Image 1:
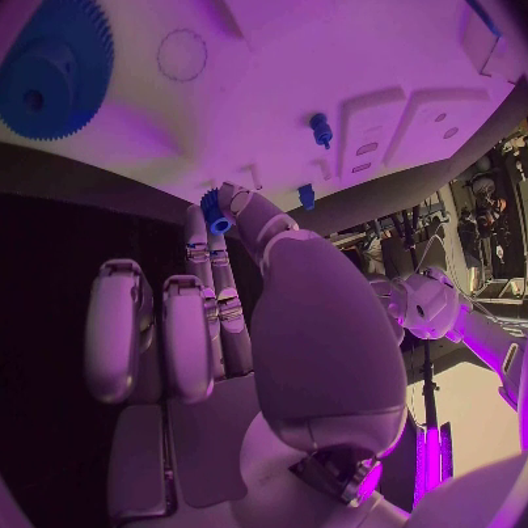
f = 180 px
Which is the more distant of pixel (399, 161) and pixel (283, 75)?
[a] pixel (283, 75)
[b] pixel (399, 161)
[b]
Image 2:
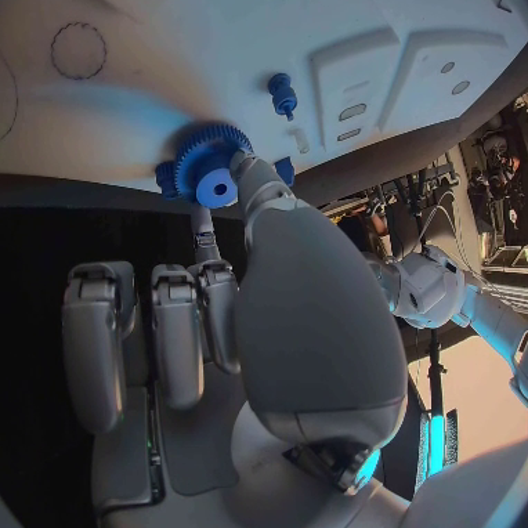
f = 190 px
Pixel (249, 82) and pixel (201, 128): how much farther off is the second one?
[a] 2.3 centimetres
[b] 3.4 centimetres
[a]
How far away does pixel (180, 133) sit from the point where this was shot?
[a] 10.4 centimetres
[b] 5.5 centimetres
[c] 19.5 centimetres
[a]
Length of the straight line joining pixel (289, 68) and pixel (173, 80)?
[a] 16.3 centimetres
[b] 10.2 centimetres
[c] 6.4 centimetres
[c]
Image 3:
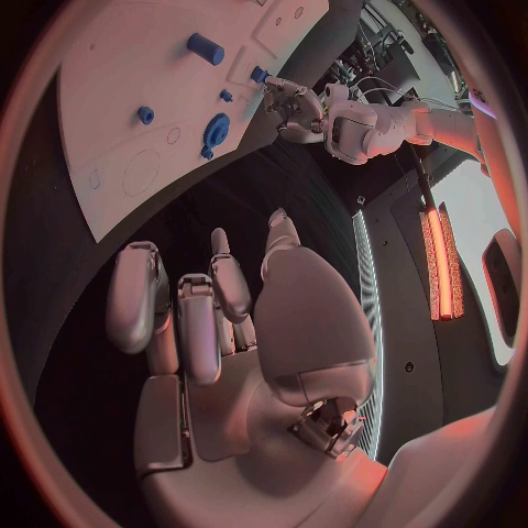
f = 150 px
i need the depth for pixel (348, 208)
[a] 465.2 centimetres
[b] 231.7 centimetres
[b]
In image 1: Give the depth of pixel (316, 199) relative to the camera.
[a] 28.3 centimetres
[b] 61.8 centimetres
[a]
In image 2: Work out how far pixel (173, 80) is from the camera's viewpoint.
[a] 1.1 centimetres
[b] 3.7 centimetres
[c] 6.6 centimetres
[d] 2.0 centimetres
[c]
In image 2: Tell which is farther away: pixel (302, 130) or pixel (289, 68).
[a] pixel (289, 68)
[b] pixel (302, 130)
[b]
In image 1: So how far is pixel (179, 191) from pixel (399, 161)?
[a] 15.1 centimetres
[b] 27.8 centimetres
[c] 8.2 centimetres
[b]
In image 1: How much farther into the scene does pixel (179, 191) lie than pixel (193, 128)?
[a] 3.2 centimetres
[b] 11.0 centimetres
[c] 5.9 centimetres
[c]
